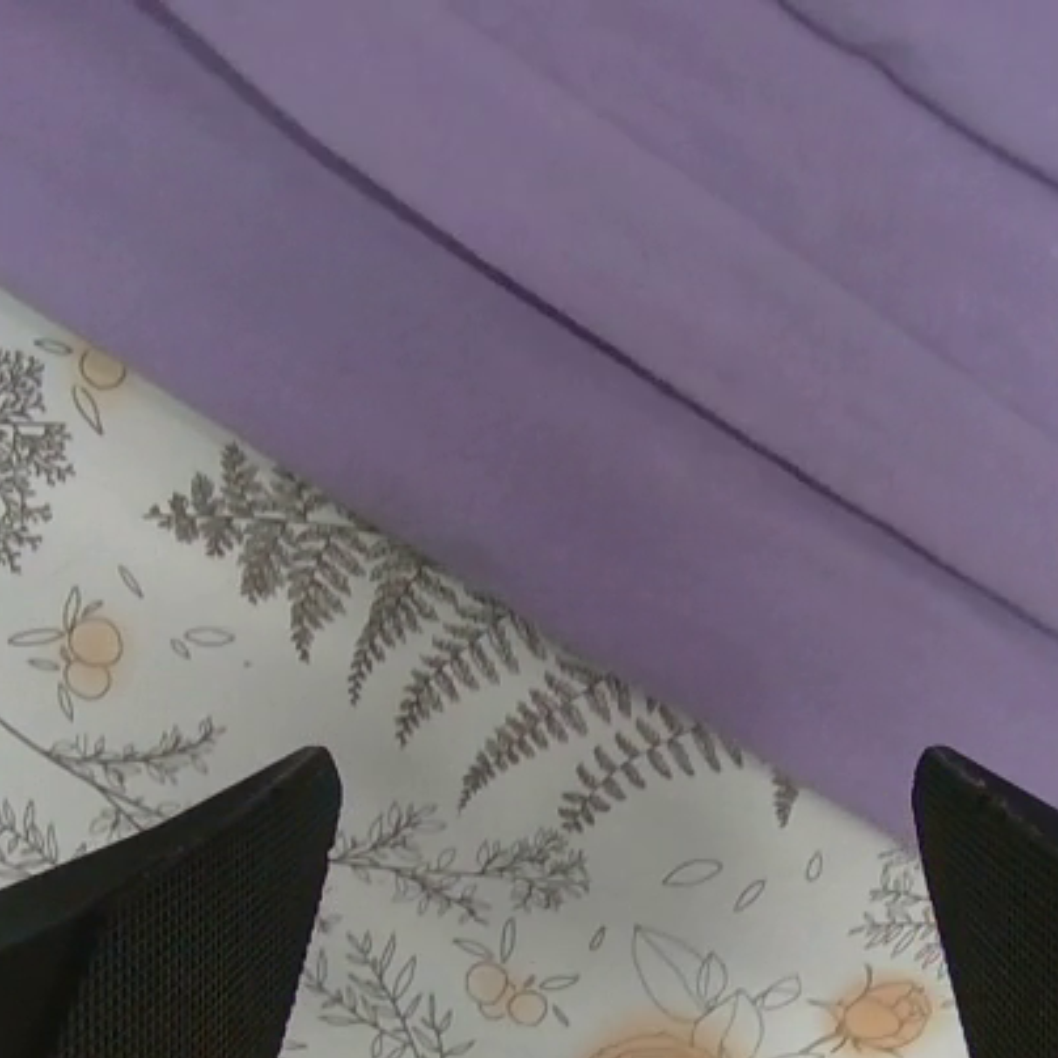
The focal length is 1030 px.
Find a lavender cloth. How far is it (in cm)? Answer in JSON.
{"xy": [1006, 491], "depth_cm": 20.9}
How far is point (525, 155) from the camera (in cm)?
19.1
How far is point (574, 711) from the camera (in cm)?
21.0
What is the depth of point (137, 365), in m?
0.184
